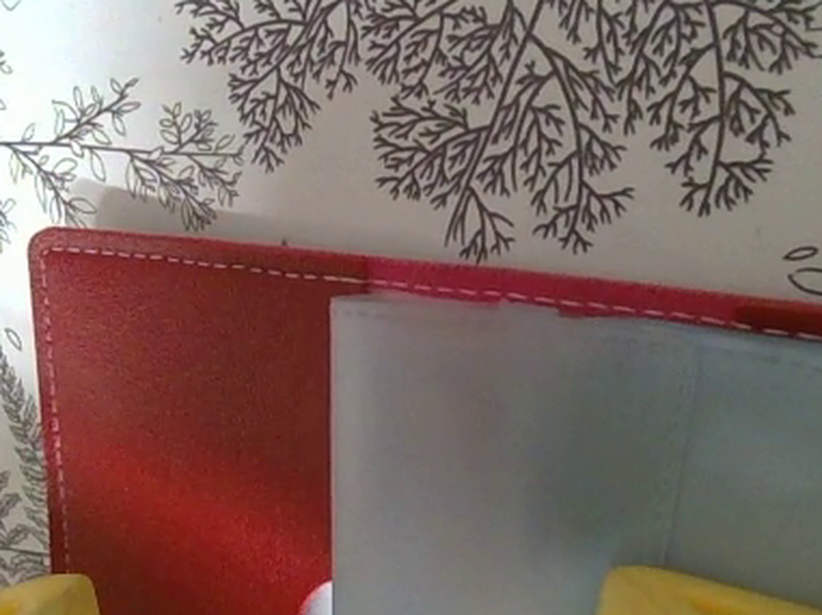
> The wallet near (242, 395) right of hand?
No.
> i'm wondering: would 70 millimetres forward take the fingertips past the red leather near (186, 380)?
Yes.
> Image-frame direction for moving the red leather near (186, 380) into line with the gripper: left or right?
right
